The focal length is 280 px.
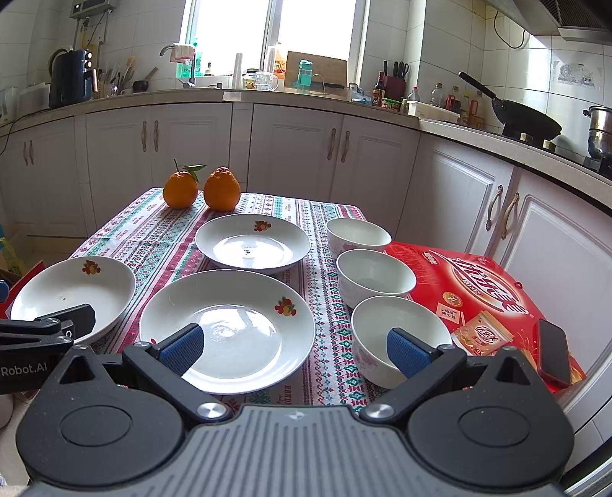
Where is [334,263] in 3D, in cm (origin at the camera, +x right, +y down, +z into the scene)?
(6.4, 0.2, 47.3)

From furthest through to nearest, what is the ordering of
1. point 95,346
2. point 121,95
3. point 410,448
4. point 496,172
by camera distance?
point 121,95 → point 496,172 → point 95,346 → point 410,448

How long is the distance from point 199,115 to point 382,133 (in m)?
0.81

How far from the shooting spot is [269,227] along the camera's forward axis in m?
0.52

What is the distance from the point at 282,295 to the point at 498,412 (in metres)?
0.30

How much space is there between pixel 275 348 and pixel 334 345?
0.07 metres

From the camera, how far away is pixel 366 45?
1317mm

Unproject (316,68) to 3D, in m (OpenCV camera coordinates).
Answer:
(0.114, -1.096, 1.339)

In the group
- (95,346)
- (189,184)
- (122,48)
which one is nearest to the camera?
(95,346)

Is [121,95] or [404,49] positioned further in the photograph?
[404,49]

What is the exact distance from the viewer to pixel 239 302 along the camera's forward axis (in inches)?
13.57

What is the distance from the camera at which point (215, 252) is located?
1.447ft

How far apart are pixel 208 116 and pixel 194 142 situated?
13.6cm

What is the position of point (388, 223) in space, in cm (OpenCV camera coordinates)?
(46.5, -19.6, 138.6)

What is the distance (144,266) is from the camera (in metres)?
0.40

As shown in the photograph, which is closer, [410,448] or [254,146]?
[410,448]

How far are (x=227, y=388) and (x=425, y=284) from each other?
0.39m

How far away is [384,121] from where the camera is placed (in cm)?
109.1

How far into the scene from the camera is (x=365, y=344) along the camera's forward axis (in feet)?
0.96

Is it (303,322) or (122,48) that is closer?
(303,322)

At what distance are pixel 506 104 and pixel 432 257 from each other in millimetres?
739

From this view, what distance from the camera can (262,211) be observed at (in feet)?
2.07

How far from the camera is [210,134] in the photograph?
3.627 ft
